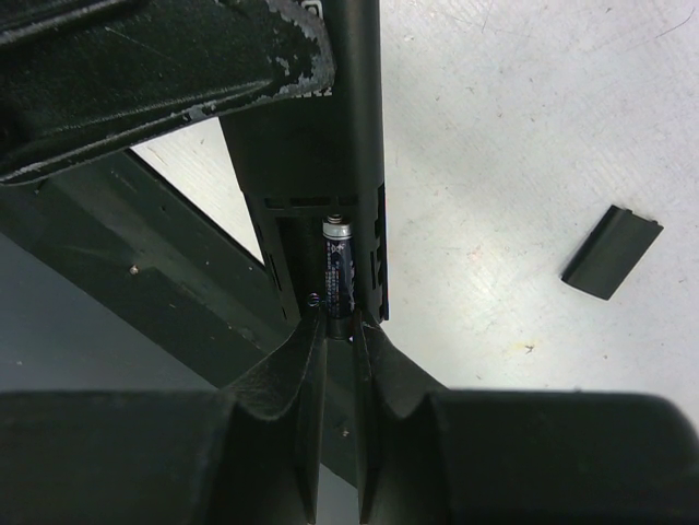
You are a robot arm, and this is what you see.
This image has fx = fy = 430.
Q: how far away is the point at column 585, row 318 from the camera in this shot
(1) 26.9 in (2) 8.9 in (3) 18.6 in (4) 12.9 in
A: (4) 12.9 in
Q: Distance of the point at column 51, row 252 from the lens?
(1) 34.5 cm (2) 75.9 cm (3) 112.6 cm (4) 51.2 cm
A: (1) 34.5 cm
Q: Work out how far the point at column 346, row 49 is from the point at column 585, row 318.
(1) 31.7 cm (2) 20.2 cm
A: (1) 31.7 cm
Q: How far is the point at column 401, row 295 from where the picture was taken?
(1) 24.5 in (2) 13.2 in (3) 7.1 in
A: (2) 13.2 in
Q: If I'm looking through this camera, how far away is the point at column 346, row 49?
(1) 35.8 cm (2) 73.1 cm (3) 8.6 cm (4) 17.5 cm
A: (3) 8.6 cm
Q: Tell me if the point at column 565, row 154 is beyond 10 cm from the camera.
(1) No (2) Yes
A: (2) Yes
